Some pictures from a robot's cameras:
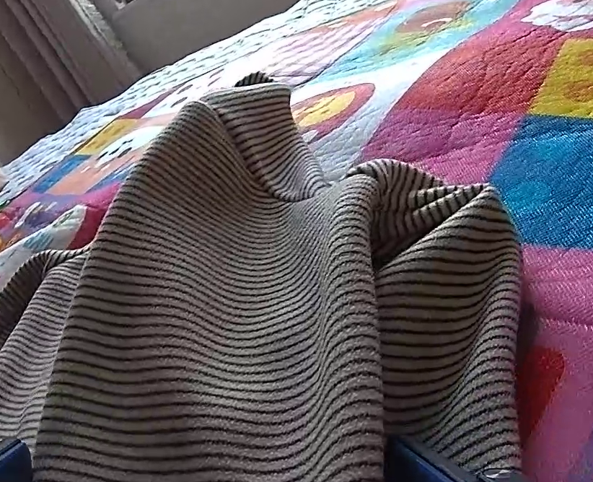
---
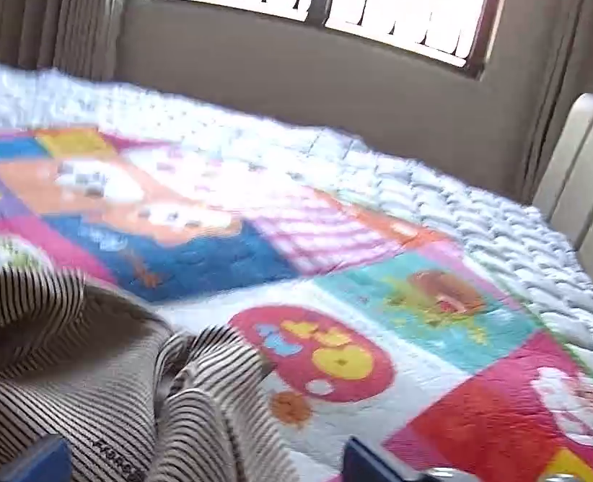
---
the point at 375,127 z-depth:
206.2 cm
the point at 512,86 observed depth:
191.1 cm
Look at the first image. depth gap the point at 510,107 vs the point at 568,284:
13.1 cm
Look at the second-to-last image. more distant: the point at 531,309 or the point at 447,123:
The point at 447,123
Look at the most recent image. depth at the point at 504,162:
198.4 cm
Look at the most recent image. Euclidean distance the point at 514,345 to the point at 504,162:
171.3 cm
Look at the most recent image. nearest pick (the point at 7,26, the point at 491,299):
The point at 491,299
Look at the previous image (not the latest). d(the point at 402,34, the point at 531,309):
45.5 cm
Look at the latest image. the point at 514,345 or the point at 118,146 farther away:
The point at 118,146
